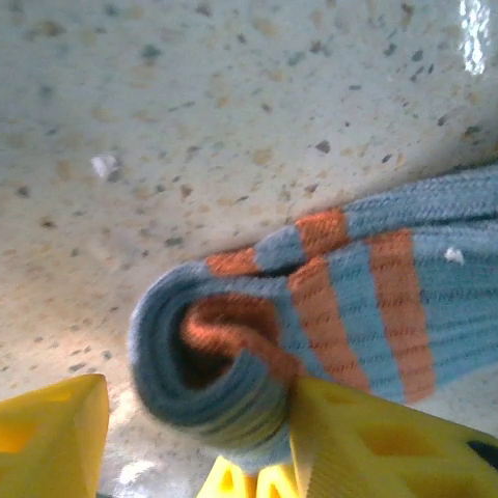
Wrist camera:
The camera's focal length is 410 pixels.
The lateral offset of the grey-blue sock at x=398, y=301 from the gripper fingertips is 4.3 cm to the right.
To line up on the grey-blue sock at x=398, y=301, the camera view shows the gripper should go up.
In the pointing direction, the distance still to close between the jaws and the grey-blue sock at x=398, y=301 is 0.5 cm.
